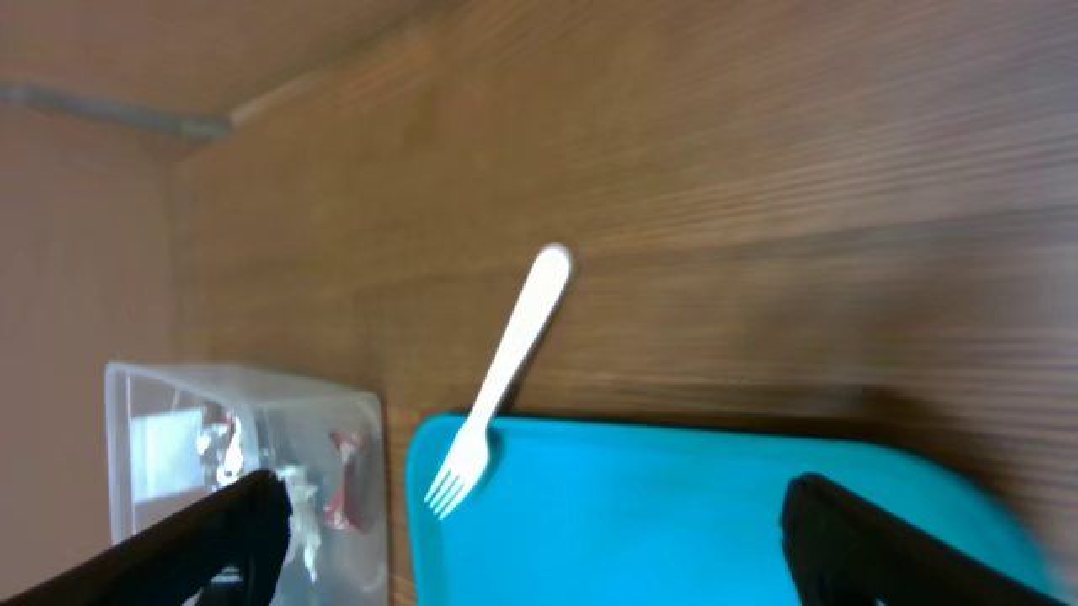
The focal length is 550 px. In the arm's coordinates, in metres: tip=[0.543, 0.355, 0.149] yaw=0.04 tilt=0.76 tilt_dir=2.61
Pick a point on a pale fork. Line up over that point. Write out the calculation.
Pale fork: pixel (465, 462)
Where the gripper would land: (782, 377)
Gap right in the image ≈ -0.157 m
Gap up in the image ≈ -0.063 m
Image right, in the arm's axes = (cos(yaw), sin(yaw)) = (cos(0.04), sin(0.04)) = (0.999, 0.040)
Image up, in the arm's axes = (-sin(yaw), cos(yaw)) = (-0.040, 0.999)
Move = gap right × image right + gap up × image up = -0.157 × (0.999, 0.040) + (-0.063) × (-0.040, 0.999) = (-0.154, -0.069) m
New position = tip + move = (0.543, 0.355) + (-0.154, -0.069) = (0.389, 0.286) m
Length of the move = √((-0.154)² + (-0.069)²) = 0.169 m
Lined up to begin with (within 0.02 m)? 0.169 ≥ 0.02, so no
